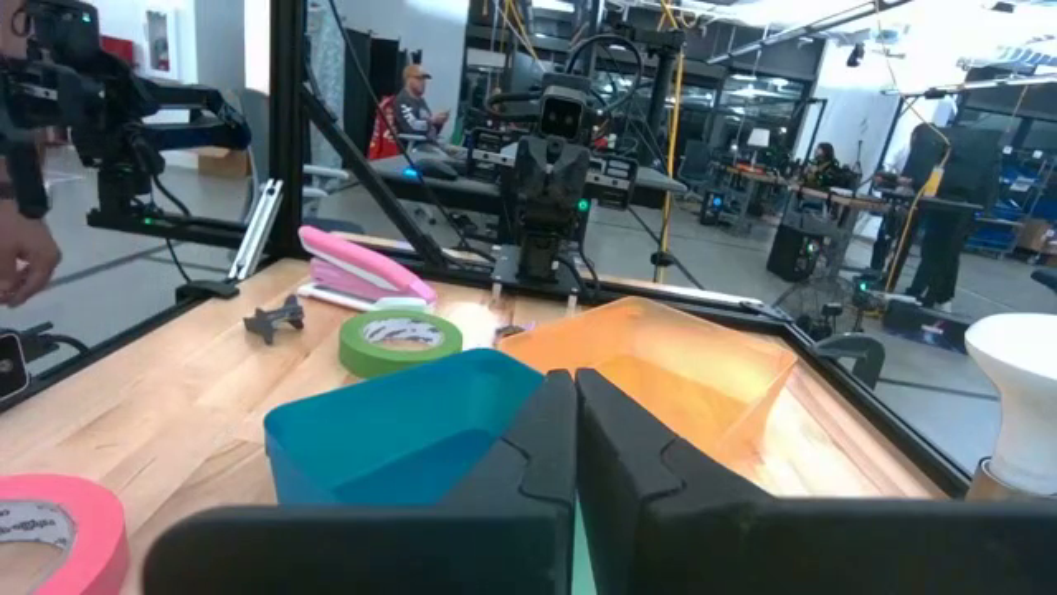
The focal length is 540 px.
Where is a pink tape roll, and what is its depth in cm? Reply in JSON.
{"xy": [60, 511], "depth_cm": 27.1}
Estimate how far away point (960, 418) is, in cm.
253.2
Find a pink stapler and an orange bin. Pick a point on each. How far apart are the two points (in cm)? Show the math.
Pink stapler: at (360, 281), depth ≈ 61.0 cm
Orange bin: at (696, 369), depth ≈ 58.7 cm
Gap in the image plane ≈ 38.7 cm
Depth gap = 61.0 − 58.7 = 2.3 cm
Distance = √(gap in the image plane² + depth gap²) = √(38.7² + 2.3²) = 38.8 cm
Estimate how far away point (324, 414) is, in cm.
32.8
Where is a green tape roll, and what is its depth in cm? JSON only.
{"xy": [372, 361], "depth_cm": 47.7}
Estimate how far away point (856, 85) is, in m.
4.349
